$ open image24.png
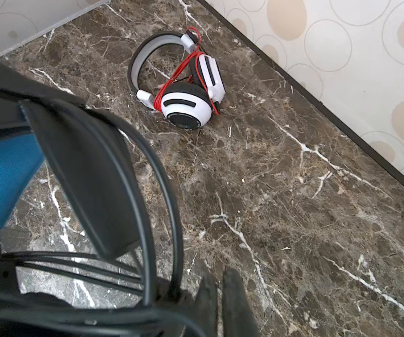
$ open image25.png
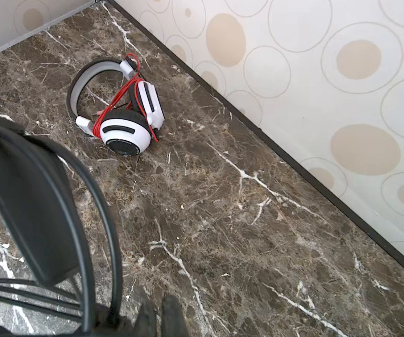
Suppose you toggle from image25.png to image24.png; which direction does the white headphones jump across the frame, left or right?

right

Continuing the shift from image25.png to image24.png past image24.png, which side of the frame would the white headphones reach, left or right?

right

